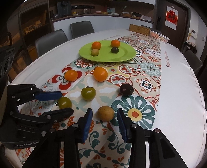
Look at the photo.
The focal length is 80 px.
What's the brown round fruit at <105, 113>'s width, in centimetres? Approximately 3 cm.
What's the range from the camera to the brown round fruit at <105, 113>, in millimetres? The depth is 115 mm.
